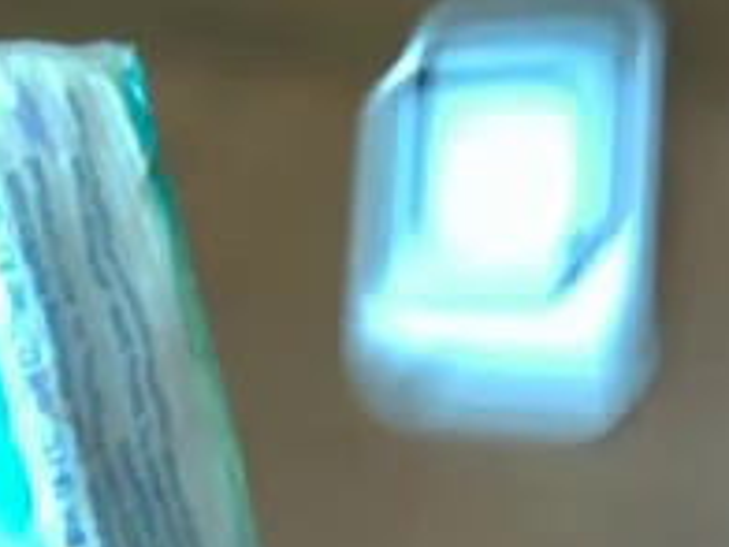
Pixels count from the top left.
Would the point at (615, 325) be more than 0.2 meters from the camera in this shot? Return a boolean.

true

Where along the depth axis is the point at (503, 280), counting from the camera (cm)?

The point at (503, 280) sits about 41.9 centimeters away.

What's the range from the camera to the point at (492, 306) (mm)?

Approximately 419 millimeters.

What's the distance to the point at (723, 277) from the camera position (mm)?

About 466 millimeters.

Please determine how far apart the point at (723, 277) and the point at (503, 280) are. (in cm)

Approximately 9.4 centimeters.

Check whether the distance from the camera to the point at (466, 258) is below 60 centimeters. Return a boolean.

true

